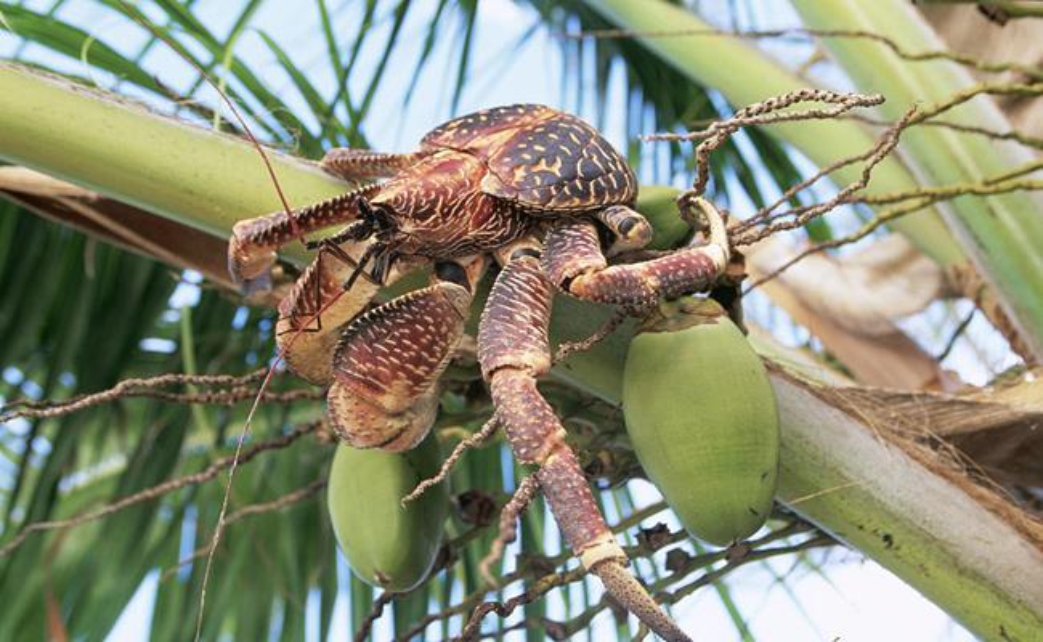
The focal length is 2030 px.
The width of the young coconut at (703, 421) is 0.09 m.
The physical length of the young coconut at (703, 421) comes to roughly 0.16 m.
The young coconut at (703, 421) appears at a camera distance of 1.30 m.
